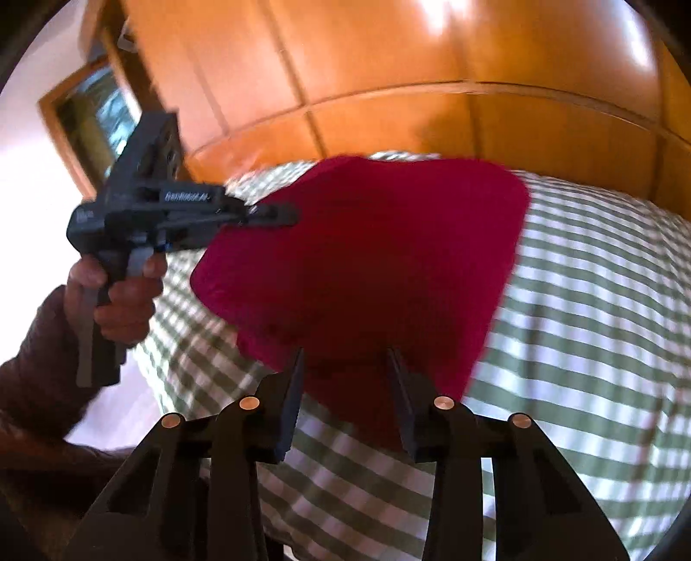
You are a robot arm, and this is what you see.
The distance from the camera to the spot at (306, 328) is 6.3 inches.
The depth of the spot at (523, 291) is 7.4 inches.
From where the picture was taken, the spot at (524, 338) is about 6.4 inches away.
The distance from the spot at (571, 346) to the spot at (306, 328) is 7.5 inches.
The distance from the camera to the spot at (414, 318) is 5.9 inches.
